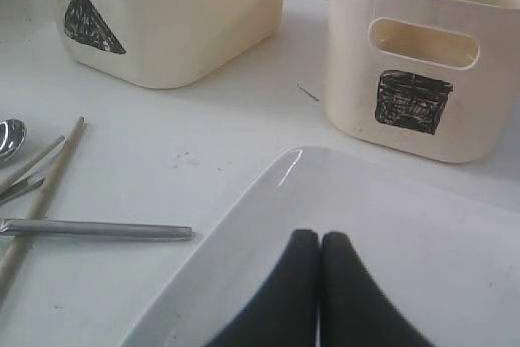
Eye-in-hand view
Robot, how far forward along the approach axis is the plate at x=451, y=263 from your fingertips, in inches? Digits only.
7.1

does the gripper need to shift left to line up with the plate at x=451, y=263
No.

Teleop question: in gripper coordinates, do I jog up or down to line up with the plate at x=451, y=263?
down

